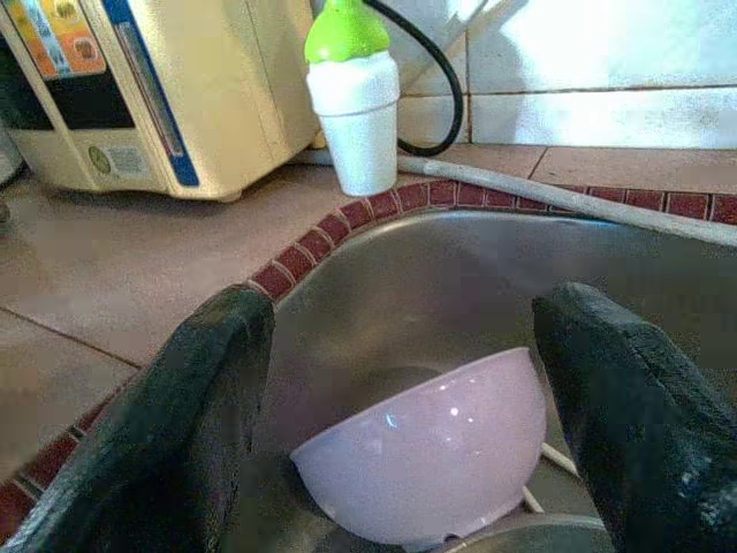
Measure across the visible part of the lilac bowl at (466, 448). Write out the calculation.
Real size ≈ 11.9 cm
Opposite edges: (326, 513), (545, 413)
Apparent size = √((545 − 326)² + (513 − 413)²) = 241 px
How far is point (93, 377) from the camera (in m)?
0.19
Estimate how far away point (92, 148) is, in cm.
29.9
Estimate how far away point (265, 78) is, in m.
0.28
